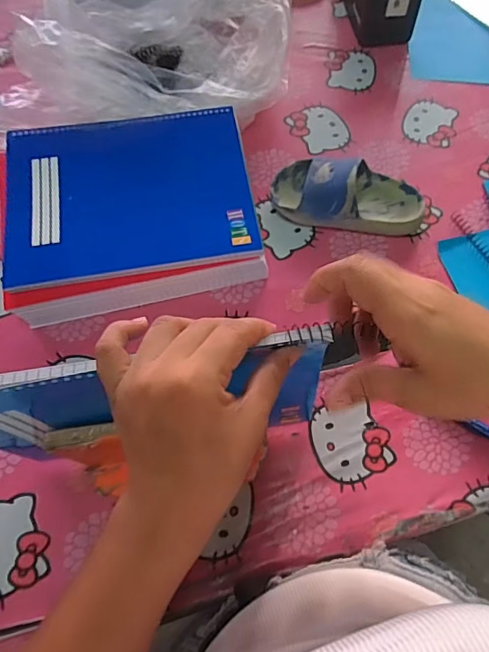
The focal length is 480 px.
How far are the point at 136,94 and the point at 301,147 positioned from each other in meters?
0.206

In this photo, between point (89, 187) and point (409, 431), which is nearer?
point (409, 431)

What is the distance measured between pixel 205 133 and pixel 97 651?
49.2 centimetres

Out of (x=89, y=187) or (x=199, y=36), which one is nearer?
(x=89, y=187)

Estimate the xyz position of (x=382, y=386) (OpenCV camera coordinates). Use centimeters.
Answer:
(7.6, 3.3, 25.3)

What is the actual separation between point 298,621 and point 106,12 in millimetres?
661

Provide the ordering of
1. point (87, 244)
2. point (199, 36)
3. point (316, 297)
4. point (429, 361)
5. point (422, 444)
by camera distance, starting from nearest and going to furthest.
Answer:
1. point (429, 361)
2. point (316, 297)
3. point (422, 444)
4. point (87, 244)
5. point (199, 36)

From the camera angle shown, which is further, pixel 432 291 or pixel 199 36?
pixel 199 36

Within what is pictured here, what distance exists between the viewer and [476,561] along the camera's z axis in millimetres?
1186

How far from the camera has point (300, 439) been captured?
0.455 meters

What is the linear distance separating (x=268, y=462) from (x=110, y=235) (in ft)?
0.946

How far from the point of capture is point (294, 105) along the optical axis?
0.642 m

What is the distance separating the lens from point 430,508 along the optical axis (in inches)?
16.64

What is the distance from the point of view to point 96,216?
0.526 metres

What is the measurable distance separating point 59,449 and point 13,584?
0.152 m

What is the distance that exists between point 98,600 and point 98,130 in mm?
489

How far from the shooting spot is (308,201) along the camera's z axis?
535 millimetres

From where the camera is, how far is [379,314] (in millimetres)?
235

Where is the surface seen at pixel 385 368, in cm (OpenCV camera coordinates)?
(7.7, 2.3, 25.1)

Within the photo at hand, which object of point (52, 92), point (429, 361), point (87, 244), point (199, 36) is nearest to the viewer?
point (429, 361)

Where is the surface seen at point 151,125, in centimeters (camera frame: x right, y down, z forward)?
(-10.4, -23.0, 56.2)

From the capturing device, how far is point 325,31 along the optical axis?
0.710m

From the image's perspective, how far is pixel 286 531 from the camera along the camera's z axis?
0.422 m
